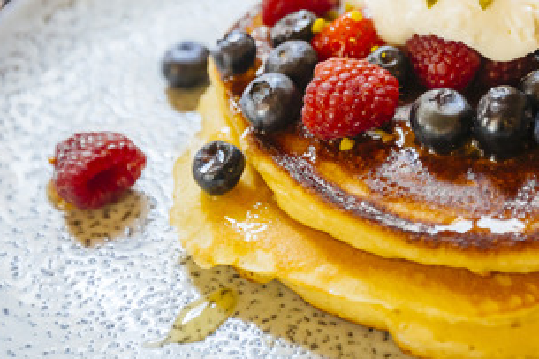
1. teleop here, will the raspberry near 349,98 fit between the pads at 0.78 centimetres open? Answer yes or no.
No
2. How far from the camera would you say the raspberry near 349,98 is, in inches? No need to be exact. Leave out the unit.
13
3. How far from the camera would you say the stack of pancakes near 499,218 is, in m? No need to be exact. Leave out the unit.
0.31
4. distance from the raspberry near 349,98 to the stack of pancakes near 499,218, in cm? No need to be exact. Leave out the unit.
5
